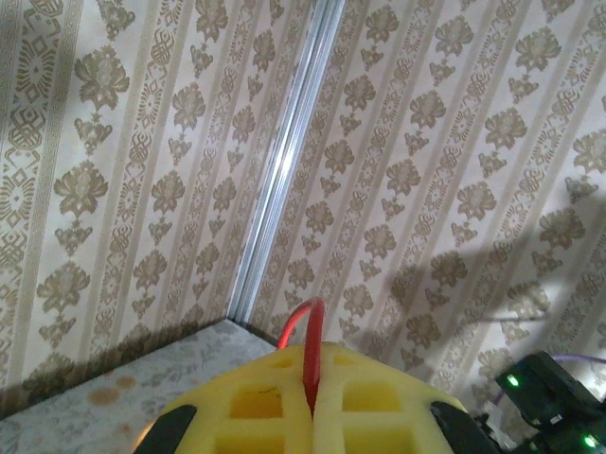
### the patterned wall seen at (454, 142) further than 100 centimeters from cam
No.

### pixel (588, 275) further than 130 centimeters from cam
No.

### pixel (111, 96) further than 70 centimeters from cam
No.

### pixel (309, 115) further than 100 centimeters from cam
No.

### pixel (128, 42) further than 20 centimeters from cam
Yes.

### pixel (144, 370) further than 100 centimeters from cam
No.

